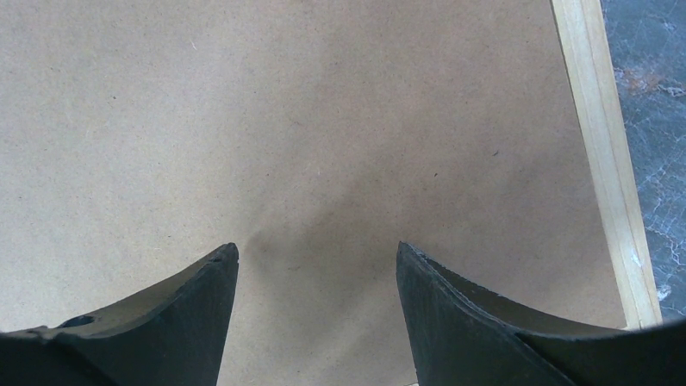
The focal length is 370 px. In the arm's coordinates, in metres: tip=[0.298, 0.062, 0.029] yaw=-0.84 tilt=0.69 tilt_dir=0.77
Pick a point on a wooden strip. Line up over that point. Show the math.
Wooden strip: pixel (631, 245)
Spot straight below the gripper: (317, 241)
Gap right in the image ≈ 0.128 m
Gap up in the image ≈ 0.001 m
Image right, in the arm's axes = (cos(yaw), sin(yaw)) = (cos(-0.84), sin(-0.84)) = (0.667, -0.745)
Image up, in the arm's axes = (-sin(yaw), cos(yaw)) = (0.745, 0.667)
Move = gap right × image right + gap up × image up = 0.128 × (0.667, -0.745) + 0.001 × (0.745, 0.667) = (0.086, -0.095) m
Target = tip + move = (0.298, 0.062) + (0.086, -0.095) = (0.384, -0.033) m
Distance to move = √(0.086² + (-0.095)²) = 0.128 m
Already lined up (within 0.02 m)? 0.128 ≥ 0.02, so no
